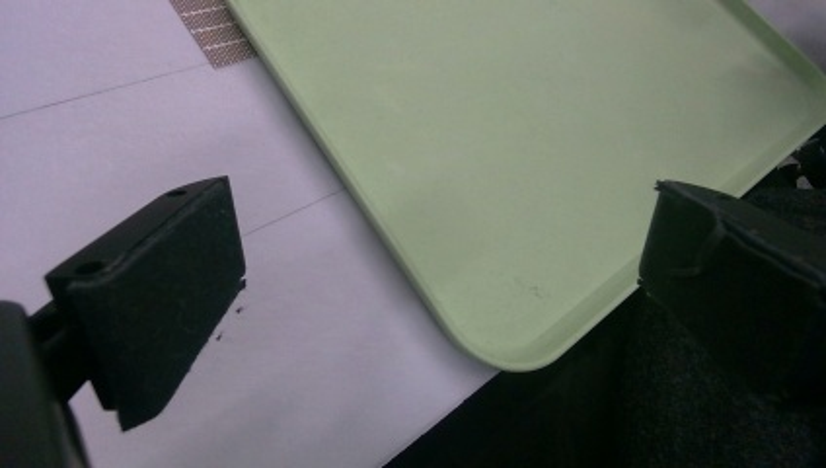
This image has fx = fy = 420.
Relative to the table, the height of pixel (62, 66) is 0.0 cm.
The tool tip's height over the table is 8.2 cm.
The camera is 17.3 cm above the table.
